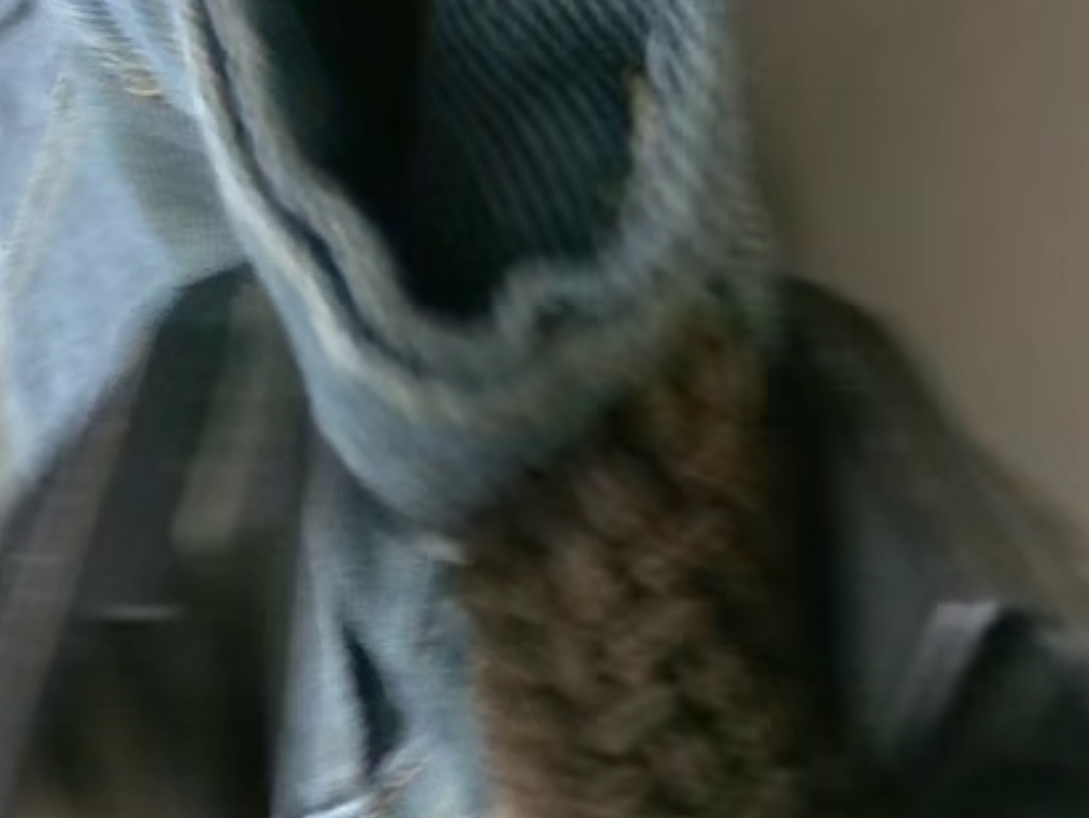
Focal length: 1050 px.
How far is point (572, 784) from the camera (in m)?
0.065
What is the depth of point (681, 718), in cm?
6.3
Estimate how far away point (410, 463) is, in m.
0.063
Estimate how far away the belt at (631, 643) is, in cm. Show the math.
Real size ≈ 2.1 cm
Endpoints: (479, 684), (794, 600)
Apparent size = √((794 - 479)² + (684 - 600)²) = 326 px
Distance from the camera = focal length × real size / apparent size = 1050 × 2.1 / 326 = 6.8 cm
